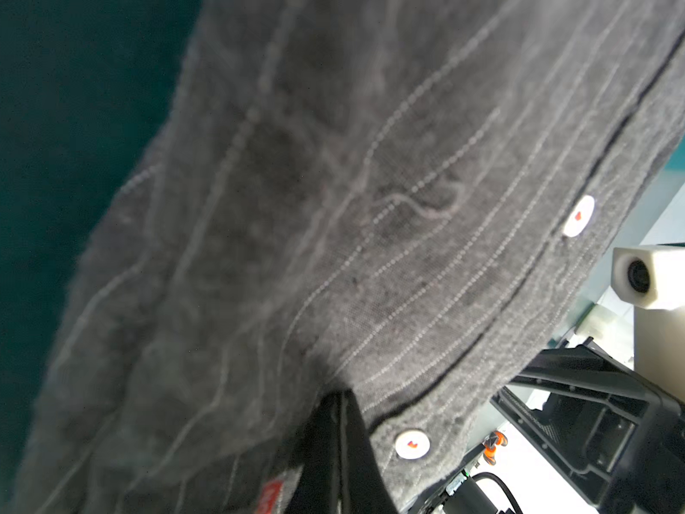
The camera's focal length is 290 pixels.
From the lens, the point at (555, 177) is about 8.4 cm away.
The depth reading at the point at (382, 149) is 5.8 cm.
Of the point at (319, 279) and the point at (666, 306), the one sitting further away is the point at (666, 306).
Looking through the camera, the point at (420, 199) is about 6.8 cm away.
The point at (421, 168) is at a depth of 6.3 cm.
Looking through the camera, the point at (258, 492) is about 8.7 cm away.
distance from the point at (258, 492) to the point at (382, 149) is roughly 9.6 cm
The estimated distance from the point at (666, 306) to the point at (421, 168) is 18.4 cm.
